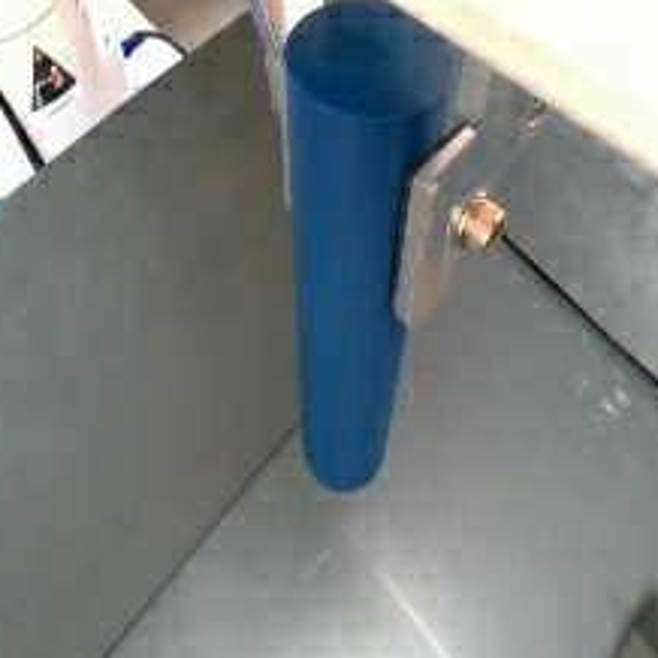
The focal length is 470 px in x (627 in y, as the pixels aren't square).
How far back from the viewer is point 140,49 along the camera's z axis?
0.471 m

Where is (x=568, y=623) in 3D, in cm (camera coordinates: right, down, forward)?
(17.1, 15.8, 33.1)

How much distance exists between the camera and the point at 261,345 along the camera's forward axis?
349 millimetres

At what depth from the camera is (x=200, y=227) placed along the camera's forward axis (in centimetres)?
31.2

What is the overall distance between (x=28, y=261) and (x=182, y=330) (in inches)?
3.63

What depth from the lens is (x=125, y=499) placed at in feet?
1.007

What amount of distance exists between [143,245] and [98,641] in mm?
197

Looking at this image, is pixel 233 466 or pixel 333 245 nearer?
pixel 333 245

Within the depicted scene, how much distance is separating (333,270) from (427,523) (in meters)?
0.259

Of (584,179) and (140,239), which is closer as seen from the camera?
(140,239)

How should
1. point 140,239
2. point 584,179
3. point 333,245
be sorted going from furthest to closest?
point 584,179, point 140,239, point 333,245

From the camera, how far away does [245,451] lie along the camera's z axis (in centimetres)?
35.3

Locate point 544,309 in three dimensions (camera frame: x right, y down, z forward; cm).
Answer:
(19.6, -1.3, 42.6)

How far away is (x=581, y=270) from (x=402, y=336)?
320 mm

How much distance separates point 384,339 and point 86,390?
8.24 inches

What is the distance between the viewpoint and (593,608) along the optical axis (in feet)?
1.100

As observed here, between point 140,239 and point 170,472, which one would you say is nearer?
point 140,239

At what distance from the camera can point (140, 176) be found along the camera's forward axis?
287mm

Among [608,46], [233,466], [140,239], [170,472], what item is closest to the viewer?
[608,46]

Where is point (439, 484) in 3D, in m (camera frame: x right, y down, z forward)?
(0.086, 0.091, 0.366)

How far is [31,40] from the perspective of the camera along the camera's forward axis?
0.331 metres

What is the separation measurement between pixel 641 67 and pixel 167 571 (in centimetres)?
34.5

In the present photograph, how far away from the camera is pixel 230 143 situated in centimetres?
31.6
